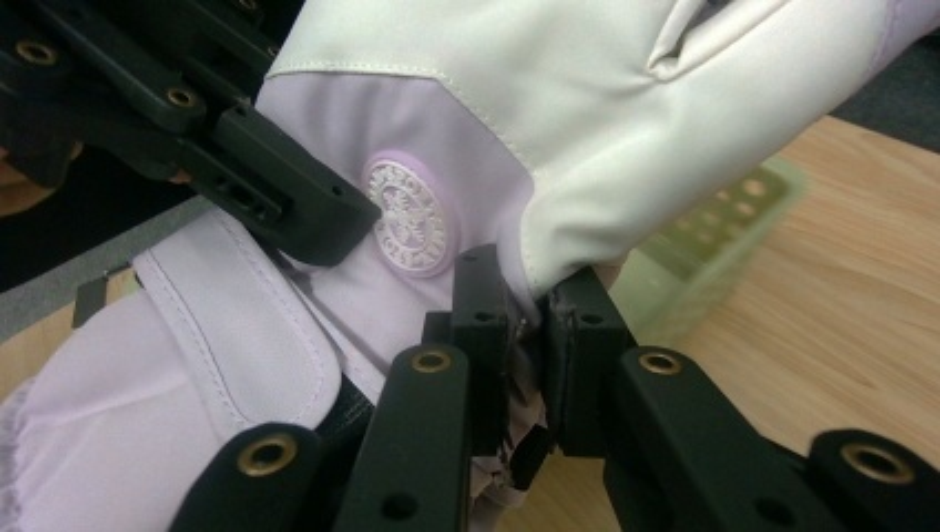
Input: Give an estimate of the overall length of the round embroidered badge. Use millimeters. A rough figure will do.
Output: 26
